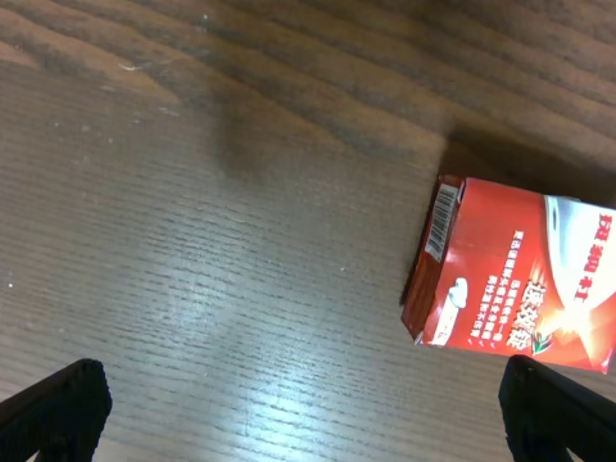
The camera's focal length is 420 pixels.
depth reading for the surface at 186,392: 21.1 cm.
the surface at 581,344 distance to camera: 17.6 cm.
viewer distance to the surface at 37,443: 7.1 cm.
lens-to-surface at 35,327 distance: 19.9 cm.
the surface at 436,252 distance from viewpoint: 17.5 cm.
